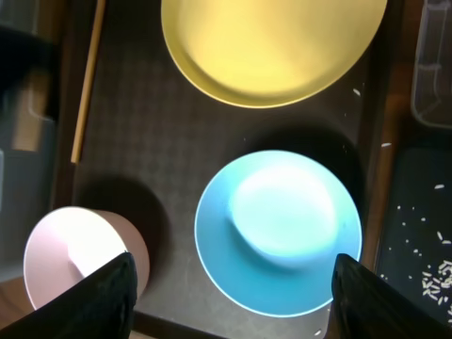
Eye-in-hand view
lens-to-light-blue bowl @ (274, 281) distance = 25.4 cm
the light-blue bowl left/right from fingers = Right by 3.6 cm
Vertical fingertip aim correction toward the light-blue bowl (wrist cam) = Down
